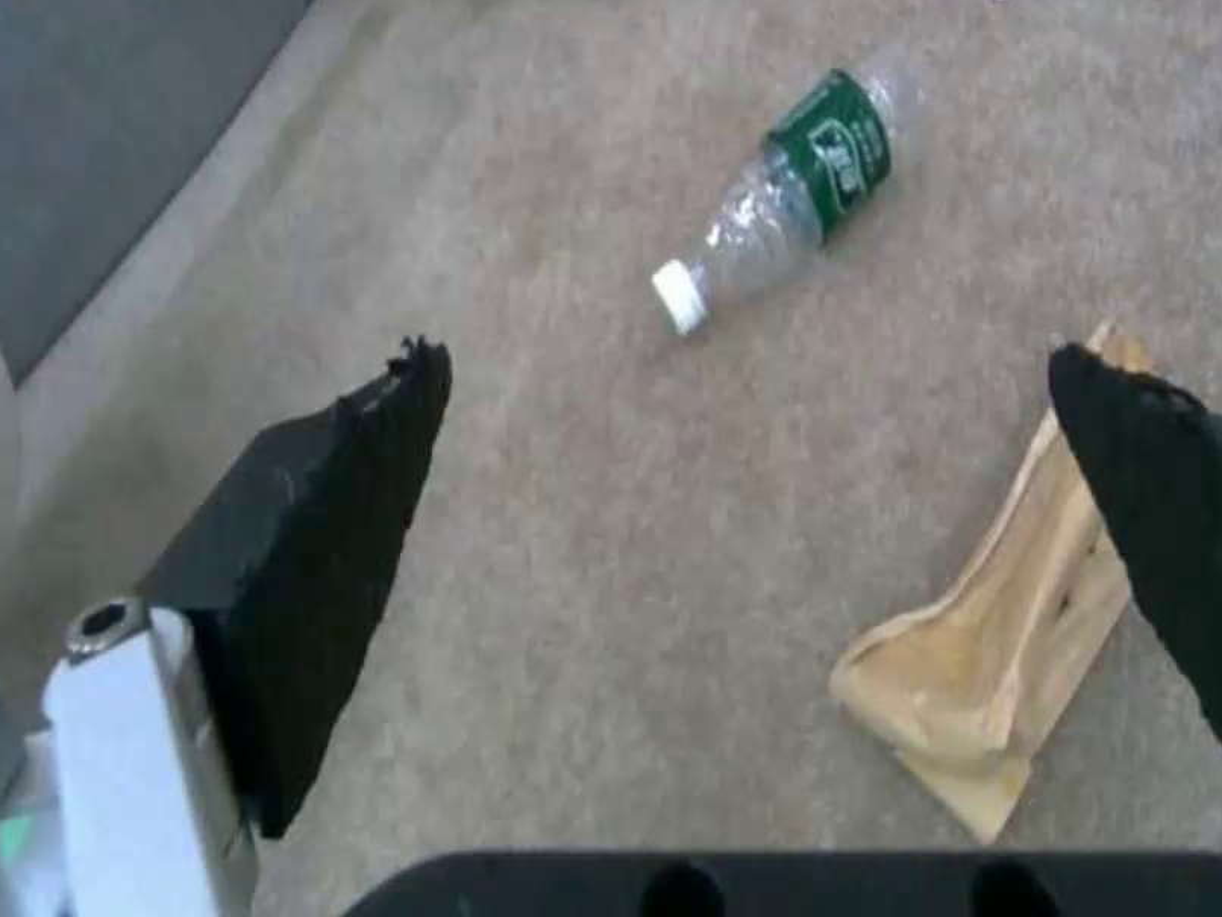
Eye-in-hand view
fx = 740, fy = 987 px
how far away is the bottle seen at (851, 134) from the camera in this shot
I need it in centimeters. Approximately 40.8cm.
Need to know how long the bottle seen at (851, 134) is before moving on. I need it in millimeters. 215mm end to end.
